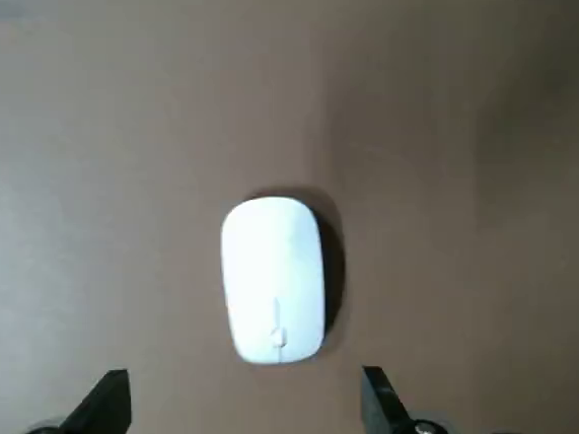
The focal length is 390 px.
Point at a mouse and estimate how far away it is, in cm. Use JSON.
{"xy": [272, 251], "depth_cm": 23.0}
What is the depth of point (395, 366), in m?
0.280
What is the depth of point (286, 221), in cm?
22.7
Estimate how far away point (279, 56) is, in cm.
21.6
